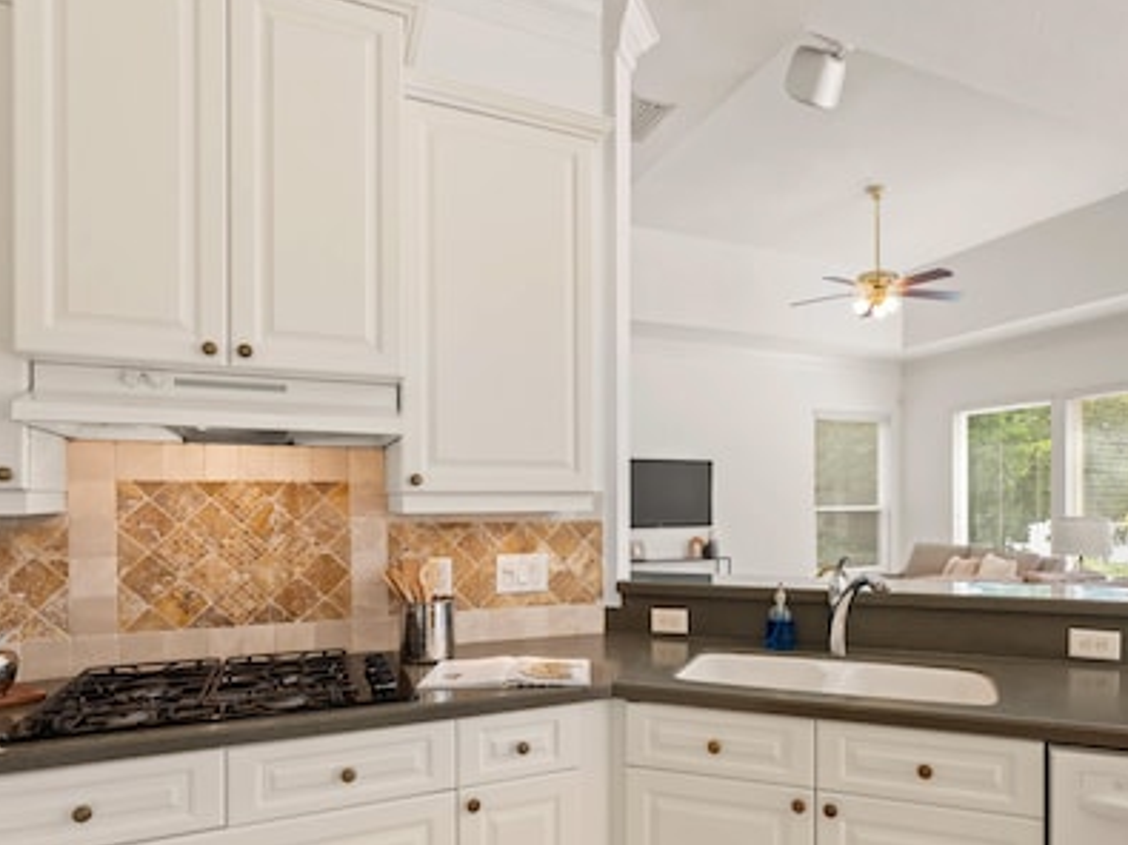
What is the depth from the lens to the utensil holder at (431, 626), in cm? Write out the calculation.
Edge pixels: (428, 598), (428, 664)
Actual span across the view ≈ 18.1 cm
Span in the image = 664 - 598 = 66 px
Focal length ≈ 790 px
Distance from the camera = focal length * actual span / span in the image = 790 * 18.1 / 66 = 216.7 cm
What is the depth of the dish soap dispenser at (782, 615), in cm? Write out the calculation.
Edge pixels: (780, 587), (780, 652)
Actual span across the view ≈ 19.2 cm
Span in the image = 652 - 587 = 65 px
Distance from the camera = focal length * actual span / span in the image = 790 * 19.2 / 65 = 233.4 cm
